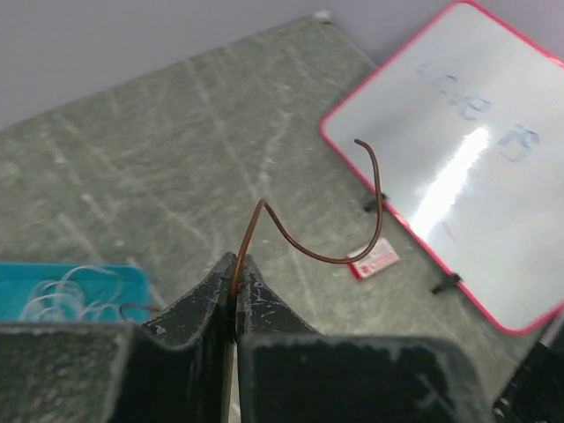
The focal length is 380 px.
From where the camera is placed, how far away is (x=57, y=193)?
488 mm

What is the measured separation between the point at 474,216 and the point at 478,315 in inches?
5.67

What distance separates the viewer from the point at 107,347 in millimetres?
32

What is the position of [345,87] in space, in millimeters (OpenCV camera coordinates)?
(118, -235, 734)

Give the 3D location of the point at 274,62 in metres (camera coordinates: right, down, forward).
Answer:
(-0.015, -0.282, 0.721)

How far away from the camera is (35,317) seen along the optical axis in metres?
0.40

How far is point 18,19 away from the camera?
17.00 inches

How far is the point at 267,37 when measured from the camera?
753mm

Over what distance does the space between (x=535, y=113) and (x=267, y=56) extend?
0.45m

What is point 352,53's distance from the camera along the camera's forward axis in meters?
0.79

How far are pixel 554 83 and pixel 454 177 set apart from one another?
0.17 m

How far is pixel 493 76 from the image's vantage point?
1.850 feet

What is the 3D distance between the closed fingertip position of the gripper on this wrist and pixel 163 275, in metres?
0.36

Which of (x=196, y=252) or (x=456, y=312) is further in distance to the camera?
(x=456, y=312)

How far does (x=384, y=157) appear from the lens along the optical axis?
1.969 ft

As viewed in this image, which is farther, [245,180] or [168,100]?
[168,100]

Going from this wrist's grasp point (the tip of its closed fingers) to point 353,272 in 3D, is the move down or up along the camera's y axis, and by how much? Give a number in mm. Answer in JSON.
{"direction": "down", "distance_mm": 67}

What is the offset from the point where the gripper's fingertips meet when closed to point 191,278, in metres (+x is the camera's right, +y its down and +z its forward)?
(-0.099, 0.068, 0.332)

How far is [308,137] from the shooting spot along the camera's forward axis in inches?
25.55

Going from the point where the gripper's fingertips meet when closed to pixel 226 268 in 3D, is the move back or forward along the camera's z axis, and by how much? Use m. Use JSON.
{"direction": "back", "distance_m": 0.028}

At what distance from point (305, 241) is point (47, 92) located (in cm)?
43.3

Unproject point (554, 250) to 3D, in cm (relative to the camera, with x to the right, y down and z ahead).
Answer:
(34.4, 5.0, 50.3)

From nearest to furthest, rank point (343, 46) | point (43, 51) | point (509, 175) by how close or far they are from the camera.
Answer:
point (43, 51)
point (509, 175)
point (343, 46)

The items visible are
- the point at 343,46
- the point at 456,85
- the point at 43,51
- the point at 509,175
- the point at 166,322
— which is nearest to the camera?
the point at 166,322

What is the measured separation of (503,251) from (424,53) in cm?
31.9

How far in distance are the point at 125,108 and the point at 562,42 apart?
672mm
